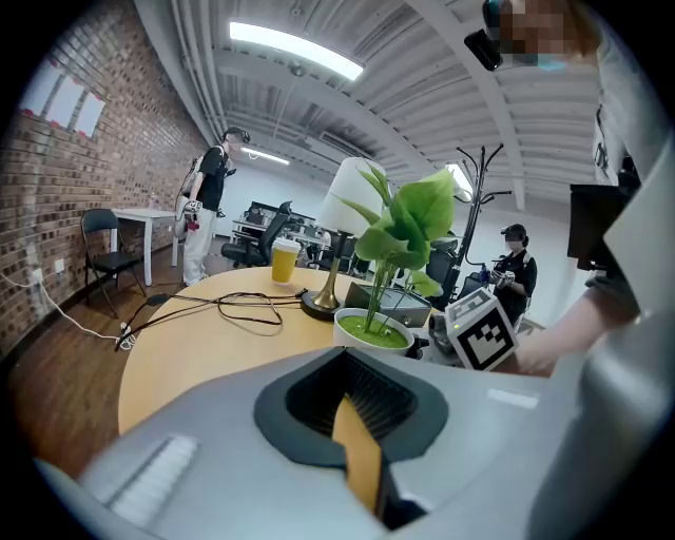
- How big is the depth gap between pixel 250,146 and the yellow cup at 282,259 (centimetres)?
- 308.6 centimeters
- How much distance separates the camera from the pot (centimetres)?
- 22.1 centimeters
